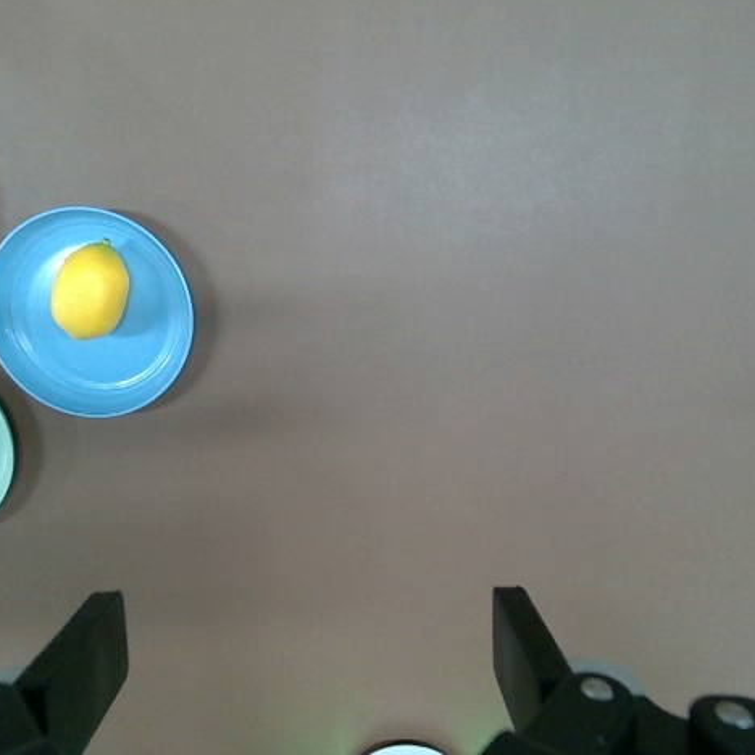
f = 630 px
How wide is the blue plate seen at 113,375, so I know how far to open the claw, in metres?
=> approximately 0.202 metres
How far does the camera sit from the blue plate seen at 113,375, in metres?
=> approximately 0.615 metres
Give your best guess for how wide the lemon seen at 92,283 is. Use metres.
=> approximately 0.063 metres
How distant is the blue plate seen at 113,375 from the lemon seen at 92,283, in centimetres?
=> approximately 11.2 centimetres
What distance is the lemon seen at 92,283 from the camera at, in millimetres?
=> approximately 538 millimetres
